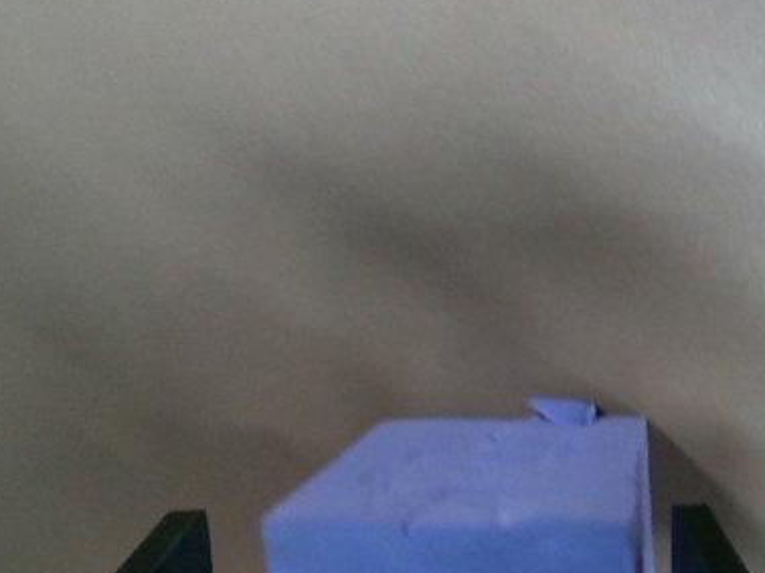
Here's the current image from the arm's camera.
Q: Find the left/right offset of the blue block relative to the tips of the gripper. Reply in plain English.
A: Looks like 0.2 inches right.
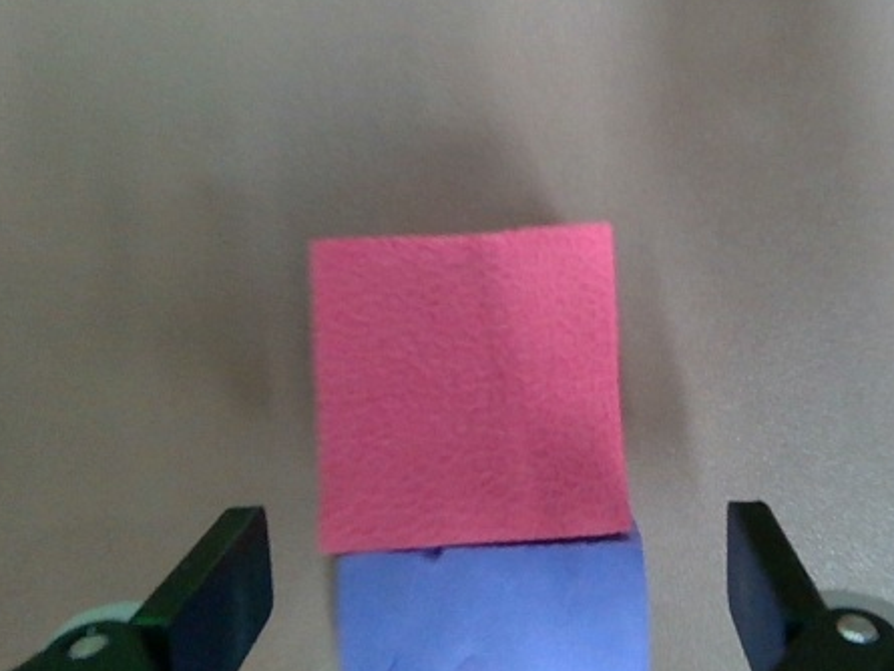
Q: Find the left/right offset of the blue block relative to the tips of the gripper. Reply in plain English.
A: Looks like 0.3 inches right.
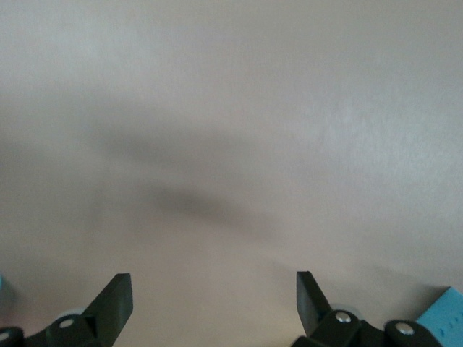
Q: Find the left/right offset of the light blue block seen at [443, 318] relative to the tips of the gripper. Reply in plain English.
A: Looks like 8.0 inches right.
